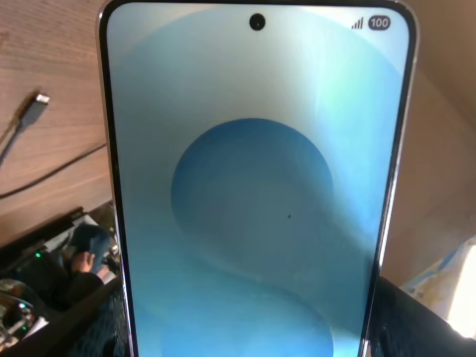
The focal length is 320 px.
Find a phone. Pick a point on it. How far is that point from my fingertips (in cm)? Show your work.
Where the fingertips would meet: at (245, 293), depth ≈ 9.5 cm
Phone: at (255, 87), depth ≈ 7.4 cm
Ahead = object depth − fingertip depth = 7.4 − 9.5 = -2.1 cm
Right of the fingertips ≈ 0.2 cm
Down from the fingertips ≈ -5.5 cm
Distance = √(ahead² + right² + down²) = √((-2.1)² + 0.2² + (-5.5)²) = 5.9 cm
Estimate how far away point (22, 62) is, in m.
0.21
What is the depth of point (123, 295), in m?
0.09
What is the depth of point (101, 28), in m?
0.07
